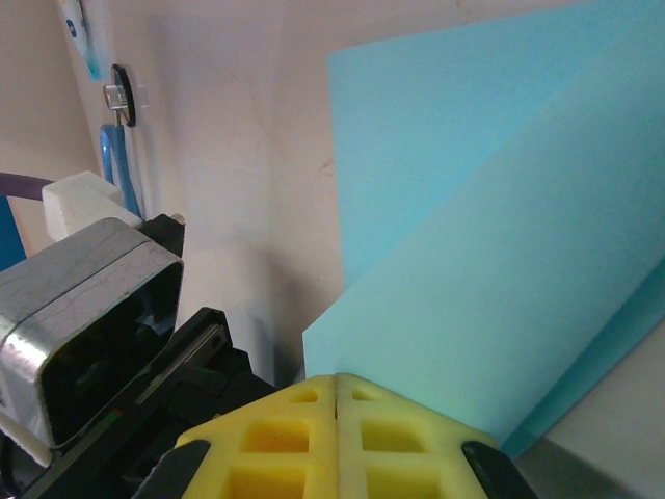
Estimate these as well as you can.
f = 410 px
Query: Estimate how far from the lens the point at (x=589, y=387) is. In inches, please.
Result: The camera is 2.5 in from the point at (x=589, y=387).
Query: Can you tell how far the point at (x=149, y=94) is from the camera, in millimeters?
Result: Close to 256 mm.
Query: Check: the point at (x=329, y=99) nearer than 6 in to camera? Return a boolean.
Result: true
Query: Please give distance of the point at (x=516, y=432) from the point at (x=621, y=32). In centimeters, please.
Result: About 6.7 cm.
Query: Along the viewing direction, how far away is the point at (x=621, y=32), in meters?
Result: Roughly 0.050 m from the viewpoint.
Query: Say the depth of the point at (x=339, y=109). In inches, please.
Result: Roughly 4.0 in.
